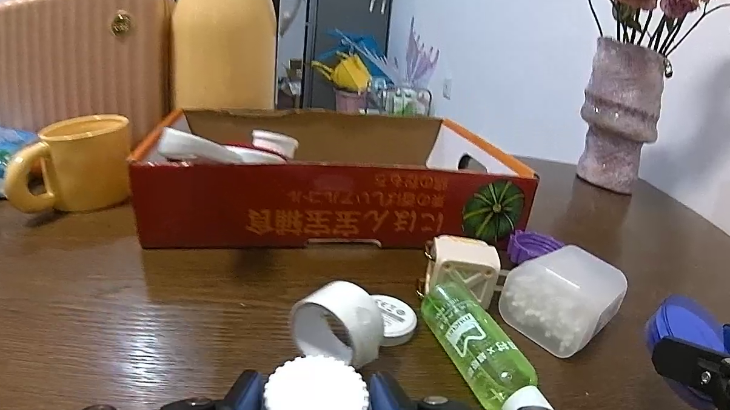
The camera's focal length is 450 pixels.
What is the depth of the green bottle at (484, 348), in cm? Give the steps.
Real size ≈ 3.1 cm
Endpoints: (457, 368), (506, 334)
Apparent size = √((506 - 457)² + (368 - 334)²) = 60 px
Distance = focal length · real size / apparent size = 450 · 3.1 / 60 = 23.2 cm
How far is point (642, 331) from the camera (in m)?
0.282
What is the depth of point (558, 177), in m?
0.635
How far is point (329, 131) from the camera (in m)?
0.528
